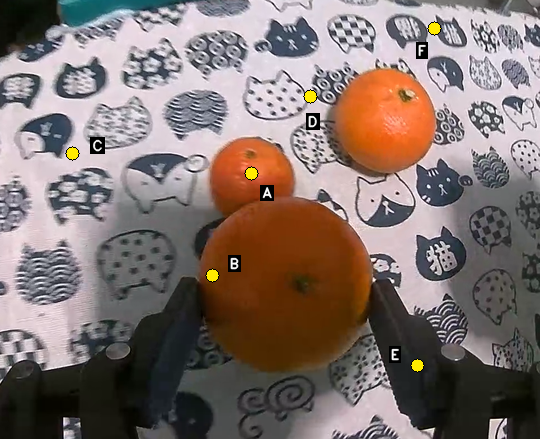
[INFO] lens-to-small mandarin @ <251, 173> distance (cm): 15.9
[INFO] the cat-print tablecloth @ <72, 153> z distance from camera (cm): 18.3
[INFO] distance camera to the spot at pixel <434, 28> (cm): 24.2
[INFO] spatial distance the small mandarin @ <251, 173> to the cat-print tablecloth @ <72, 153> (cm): 11.7
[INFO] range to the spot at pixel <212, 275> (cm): 11.0
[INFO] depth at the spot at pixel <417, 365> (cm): 7.3
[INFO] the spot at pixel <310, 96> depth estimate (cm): 22.2
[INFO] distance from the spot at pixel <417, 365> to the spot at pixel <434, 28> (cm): 28.5
